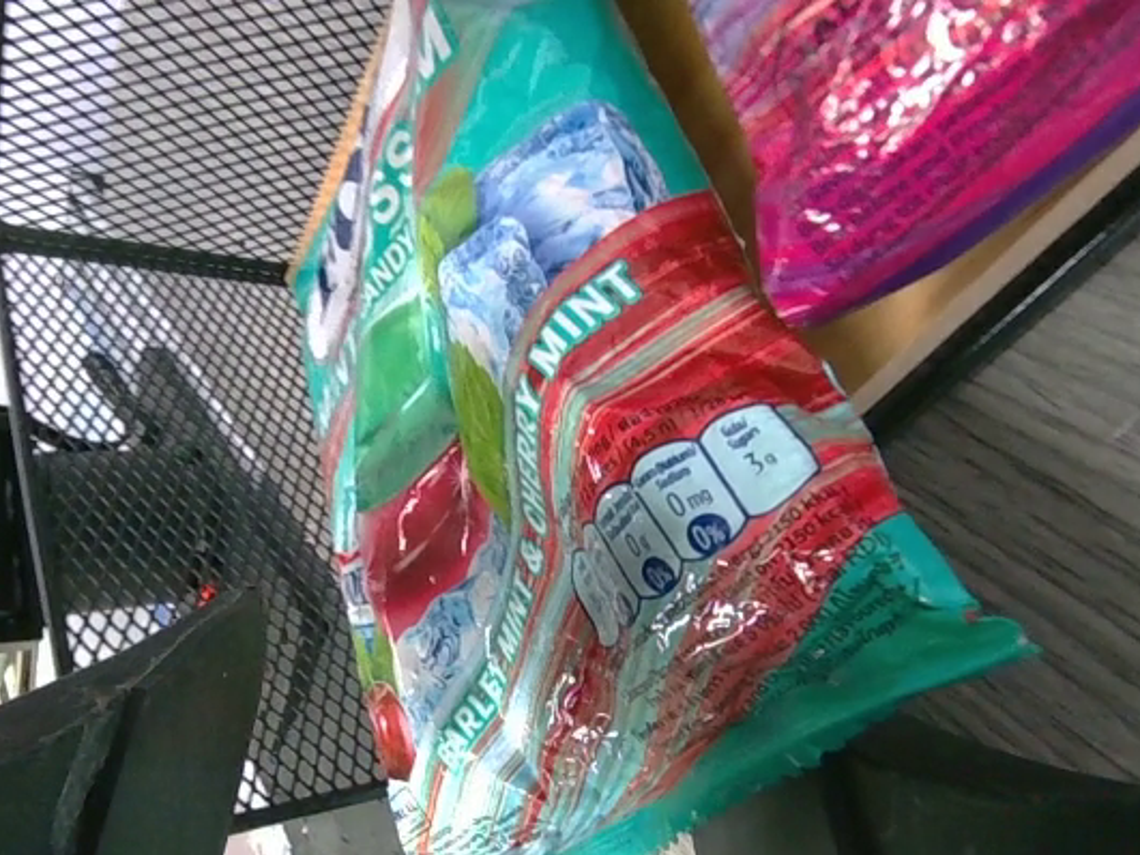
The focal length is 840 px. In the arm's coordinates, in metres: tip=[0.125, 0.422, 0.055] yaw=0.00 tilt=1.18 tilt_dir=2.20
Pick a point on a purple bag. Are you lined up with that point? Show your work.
Purple bag: pixel (917, 108)
Where the gripper would land if it went straight down: (455, 616)
Error right in the image ≈ 0.085 m
Error up in the image ≈ 0.056 m
Image right, in the arm's axes = (cos(yaw), sin(yaw)) = (cos(0.00), sin(0.00)) = (1.000, 0.000)
Image up, in the arm's axes = (-sin(yaw), cos(yaw)) = (0.000, 1.000)
Move = error right · image right + error up · image up = 0.085 · (1.000, 0.000) + 0.056 · (0.000, 1.000) = (0.085, 0.056) m
Target = tip + move = (0.125, 0.422) + (0.085, 0.056) = (0.210, 0.478) m
Distance to move = √(0.085² + 0.056²) = 0.102 m
Lined up (within 0.02 m)? 0.102 ≥ 0.02, so no
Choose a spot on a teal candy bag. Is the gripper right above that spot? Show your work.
Teal candy bag: pixel (578, 516)
Where the gripper would land if it went straight down: (455, 616)
Error right in the image ≈ 0.056 m
Error up in the image ≈ 0.019 m
Image right, in the arm's axes = (cos(yaw), sin(yaw)) = (cos(0.00), sin(0.00)) = (1.000, 0.000)
Image up, in the arm's axes = (-sin(yaw), cos(yaw)) = (0.000, 1.000)
Move = error right · image right + error up · image up = 0.056 · (1.000, 0.000) + 0.019 · (0.000, 1.000) = (0.056, 0.019) m
Target = tip + move = (0.125, 0.422) + (0.056, 0.019) = (0.181, 0.441) m
Distance to move = √(0.056² + 0.019²) = 0.059 m
Lined up (within 0.02 m)? 0.059 ≥ 0.02, so no
